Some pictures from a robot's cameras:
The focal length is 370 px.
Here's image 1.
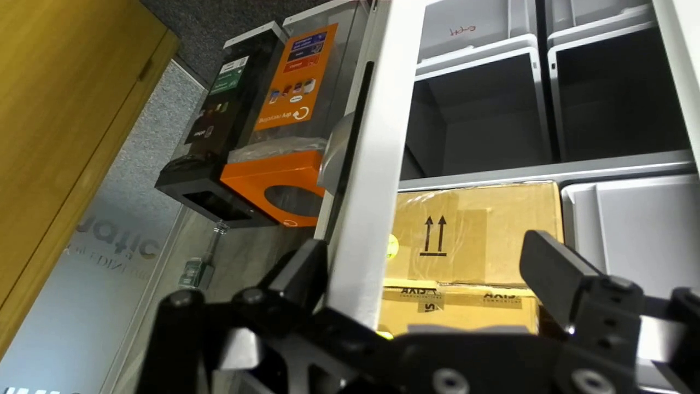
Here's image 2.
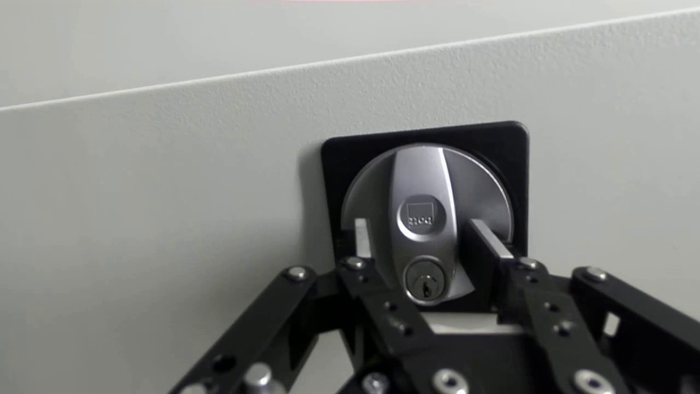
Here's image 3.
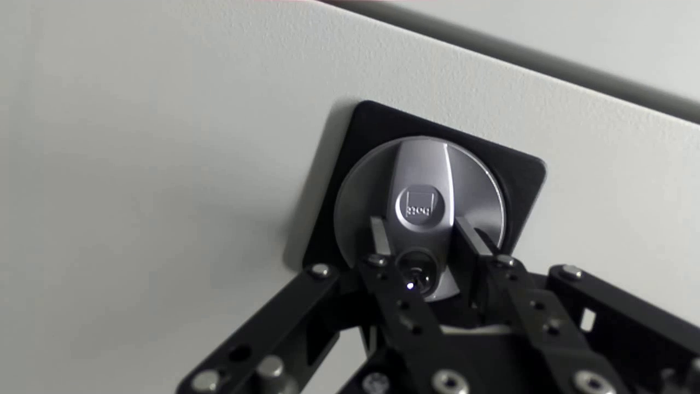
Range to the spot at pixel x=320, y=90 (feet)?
0.6

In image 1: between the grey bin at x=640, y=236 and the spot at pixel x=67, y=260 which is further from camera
spot at pixel x=67, y=260

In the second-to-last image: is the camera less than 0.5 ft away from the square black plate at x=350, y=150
no

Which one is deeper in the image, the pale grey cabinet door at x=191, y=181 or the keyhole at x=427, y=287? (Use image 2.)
pale grey cabinet door

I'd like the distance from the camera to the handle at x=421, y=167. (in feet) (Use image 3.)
0.5

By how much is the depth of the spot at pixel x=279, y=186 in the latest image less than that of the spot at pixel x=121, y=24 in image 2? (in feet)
0.2

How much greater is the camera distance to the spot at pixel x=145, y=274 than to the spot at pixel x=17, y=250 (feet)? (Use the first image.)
1.3

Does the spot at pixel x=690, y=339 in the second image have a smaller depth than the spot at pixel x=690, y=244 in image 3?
yes

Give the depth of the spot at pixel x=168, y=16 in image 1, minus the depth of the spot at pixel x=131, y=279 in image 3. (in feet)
4.1

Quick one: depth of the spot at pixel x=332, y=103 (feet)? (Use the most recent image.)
0.6

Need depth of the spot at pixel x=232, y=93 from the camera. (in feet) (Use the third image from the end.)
4.1

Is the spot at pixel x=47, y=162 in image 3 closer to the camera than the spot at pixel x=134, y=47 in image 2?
yes

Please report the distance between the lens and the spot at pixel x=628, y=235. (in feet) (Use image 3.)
0.5

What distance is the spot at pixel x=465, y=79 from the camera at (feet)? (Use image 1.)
4.4

